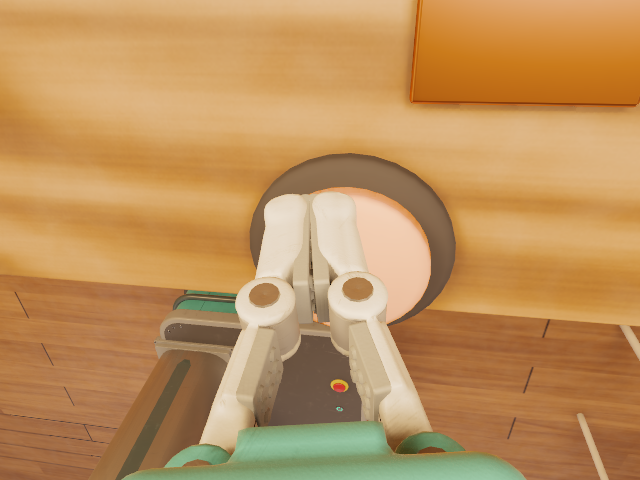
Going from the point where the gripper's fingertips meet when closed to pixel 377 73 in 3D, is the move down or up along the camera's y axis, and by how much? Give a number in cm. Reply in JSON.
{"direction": "up", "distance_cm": 7.1}

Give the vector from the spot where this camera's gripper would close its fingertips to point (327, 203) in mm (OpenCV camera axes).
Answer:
(4, -9, -4)

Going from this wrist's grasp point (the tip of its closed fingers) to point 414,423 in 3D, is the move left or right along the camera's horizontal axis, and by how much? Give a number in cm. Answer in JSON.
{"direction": "right", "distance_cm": 1.9}

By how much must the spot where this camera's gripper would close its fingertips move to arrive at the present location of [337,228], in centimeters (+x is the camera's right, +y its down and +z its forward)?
(0.7, -0.3, -1.0)

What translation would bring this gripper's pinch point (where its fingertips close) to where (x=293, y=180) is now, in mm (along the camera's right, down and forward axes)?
(-11, -28, 94)

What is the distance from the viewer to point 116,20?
0.637 ft

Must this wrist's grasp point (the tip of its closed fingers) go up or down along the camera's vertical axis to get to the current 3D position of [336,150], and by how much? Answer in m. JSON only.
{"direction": "up", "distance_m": 0.042}

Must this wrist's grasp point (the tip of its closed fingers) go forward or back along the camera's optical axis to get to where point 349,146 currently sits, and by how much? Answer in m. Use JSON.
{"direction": "forward", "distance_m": 0.089}

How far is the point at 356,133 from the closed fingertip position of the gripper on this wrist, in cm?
10.0

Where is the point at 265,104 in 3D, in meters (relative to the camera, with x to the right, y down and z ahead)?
(-0.025, -0.062, 0.204)

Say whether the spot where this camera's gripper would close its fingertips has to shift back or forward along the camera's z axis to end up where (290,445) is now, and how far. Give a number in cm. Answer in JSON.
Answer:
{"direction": "back", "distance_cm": 5.8}

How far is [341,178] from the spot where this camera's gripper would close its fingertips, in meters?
0.093

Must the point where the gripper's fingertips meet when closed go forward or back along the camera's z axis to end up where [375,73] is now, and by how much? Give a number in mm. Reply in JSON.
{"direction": "forward", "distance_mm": 70}

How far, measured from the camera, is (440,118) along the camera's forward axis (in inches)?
7.71

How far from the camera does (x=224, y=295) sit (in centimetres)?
123.6

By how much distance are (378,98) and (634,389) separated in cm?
163.2

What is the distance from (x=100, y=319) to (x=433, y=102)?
1685 millimetres

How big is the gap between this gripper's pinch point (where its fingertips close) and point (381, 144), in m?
0.102

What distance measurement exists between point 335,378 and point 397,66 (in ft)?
3.553

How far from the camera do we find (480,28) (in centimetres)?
16.9
